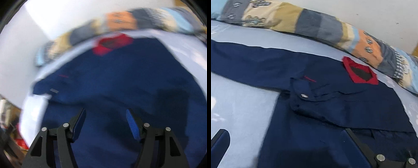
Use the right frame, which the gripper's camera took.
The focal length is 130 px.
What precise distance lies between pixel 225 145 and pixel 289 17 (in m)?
0.58

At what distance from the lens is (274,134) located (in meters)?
0.22

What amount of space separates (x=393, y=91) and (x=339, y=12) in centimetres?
75.0

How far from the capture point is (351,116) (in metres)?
0.32

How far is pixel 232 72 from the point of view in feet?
0.93

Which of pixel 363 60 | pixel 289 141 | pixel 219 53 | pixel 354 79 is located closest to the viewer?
pixel 289 141

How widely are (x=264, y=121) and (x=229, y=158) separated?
0.330 feet

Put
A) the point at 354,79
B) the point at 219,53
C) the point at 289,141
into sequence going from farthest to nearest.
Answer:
1. the point at 354,79
2. the point at 219,53
3. the point at 289,141

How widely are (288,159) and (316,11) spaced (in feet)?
3.44

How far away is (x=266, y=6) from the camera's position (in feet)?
1.70

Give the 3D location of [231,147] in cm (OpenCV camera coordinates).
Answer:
(-13.5, 10.8, 16.8)

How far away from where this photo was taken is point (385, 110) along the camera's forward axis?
1.295ft

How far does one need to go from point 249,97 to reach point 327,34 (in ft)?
1.50

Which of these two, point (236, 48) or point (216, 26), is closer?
point (236, 48)

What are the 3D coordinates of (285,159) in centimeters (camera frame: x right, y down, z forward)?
(-4.4, 12.8, 19.0)

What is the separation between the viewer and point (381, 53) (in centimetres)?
62.8

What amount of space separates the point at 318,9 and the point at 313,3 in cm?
5.9

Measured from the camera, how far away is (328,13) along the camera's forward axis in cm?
96.8

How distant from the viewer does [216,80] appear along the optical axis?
0.26 m

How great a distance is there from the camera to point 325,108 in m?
0.30

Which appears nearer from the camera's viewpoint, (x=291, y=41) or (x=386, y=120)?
(x=386, y=120)

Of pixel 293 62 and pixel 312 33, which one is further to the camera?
pixel 312 33

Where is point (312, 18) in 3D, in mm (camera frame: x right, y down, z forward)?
(5, -299, 553)
